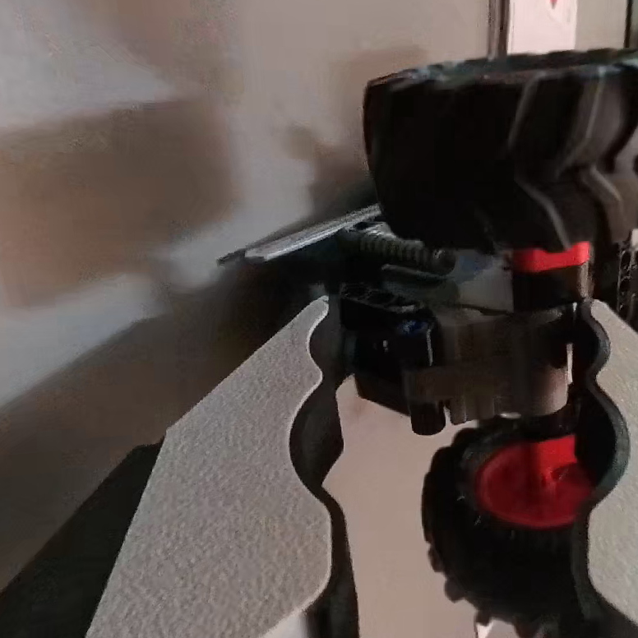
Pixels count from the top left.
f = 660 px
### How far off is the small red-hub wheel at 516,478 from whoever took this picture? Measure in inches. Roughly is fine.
Around 5 inches

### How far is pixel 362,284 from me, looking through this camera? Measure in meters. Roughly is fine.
Around 0.15 meters

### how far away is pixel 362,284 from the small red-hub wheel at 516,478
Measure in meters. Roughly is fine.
Around 0.06 meters

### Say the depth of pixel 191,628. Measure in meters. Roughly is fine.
Around 0.07 meters

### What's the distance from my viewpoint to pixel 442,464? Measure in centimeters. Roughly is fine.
Around 14 centimeters

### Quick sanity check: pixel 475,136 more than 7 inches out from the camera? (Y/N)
N

